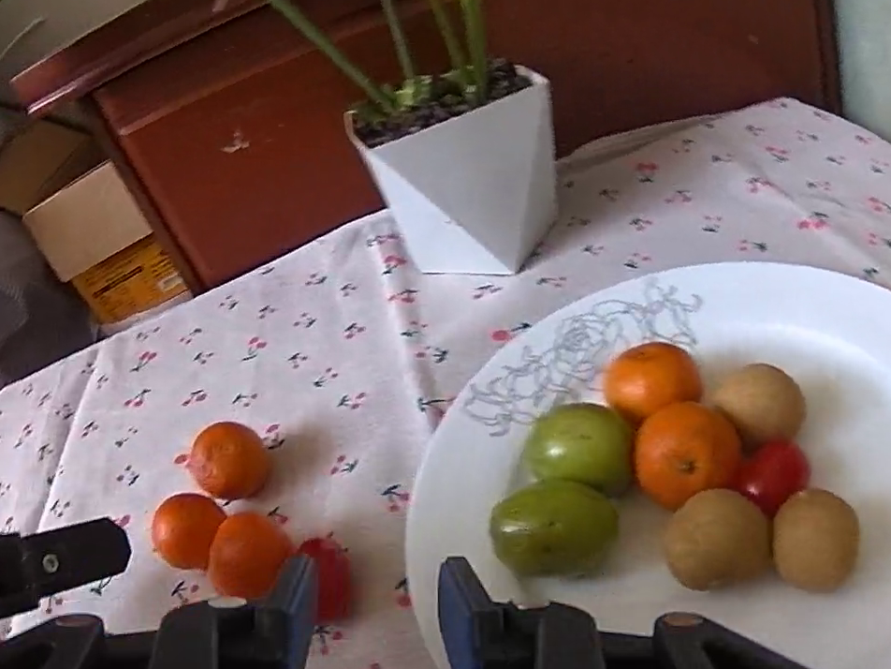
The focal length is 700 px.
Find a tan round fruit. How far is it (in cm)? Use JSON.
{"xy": [715, 541], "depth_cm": 15.5}
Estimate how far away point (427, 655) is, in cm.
19.3
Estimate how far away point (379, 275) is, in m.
0.361
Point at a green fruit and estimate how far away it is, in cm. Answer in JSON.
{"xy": [554, 528], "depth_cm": 17.8}
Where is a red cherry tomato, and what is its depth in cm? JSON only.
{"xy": [778, 469], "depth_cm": 16.7}
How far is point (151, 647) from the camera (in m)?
0.089
